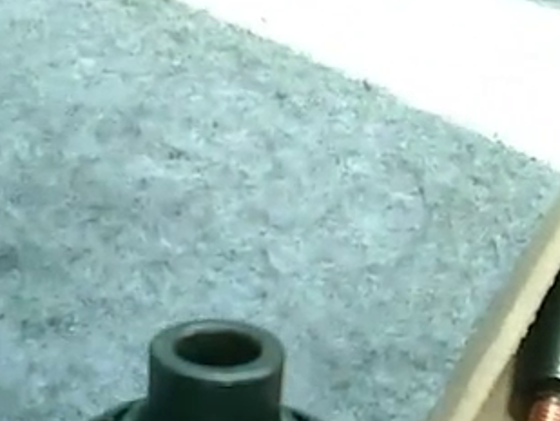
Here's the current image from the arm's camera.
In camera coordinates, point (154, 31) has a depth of 28.0 cm.
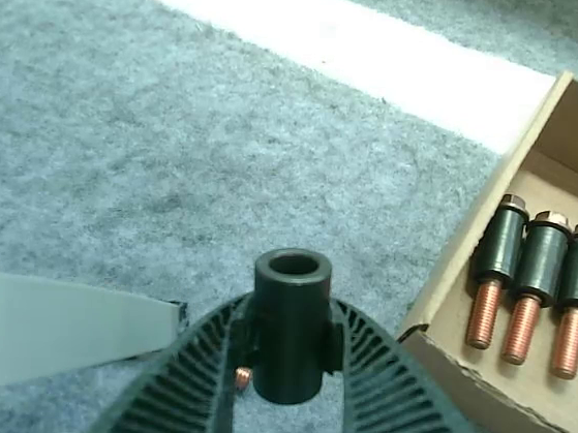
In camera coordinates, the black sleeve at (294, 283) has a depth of 10.6 cm.
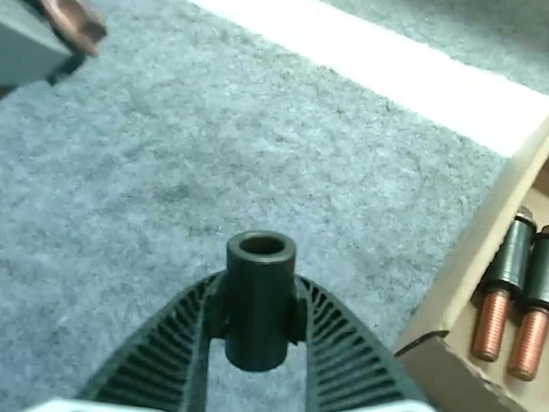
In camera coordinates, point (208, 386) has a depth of 16.2 cm.
